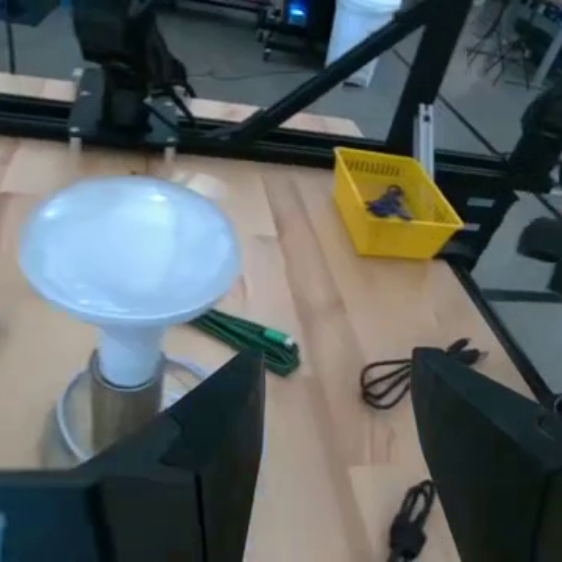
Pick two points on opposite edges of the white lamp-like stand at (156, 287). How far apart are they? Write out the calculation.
Actual size: about 7.3 cm
Endpoints: (80, 319), (239, 254)
Size in pixels = sqrt((239 - 80)^2 + (319 - 254)^2) = 172 px
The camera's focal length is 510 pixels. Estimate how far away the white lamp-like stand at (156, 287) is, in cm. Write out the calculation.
Distance from the camera = focal length * actual size / size in pixels = 510 * 7.3 / 172 = 21.6 cm
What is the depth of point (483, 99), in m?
3.822
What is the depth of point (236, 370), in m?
0.092
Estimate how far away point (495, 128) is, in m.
3.366
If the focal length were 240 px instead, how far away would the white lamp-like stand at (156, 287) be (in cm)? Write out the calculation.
Distance from the camera = focal length * actual size / size in pixels = 240 * 7.3 / 172 = 10.2 cm
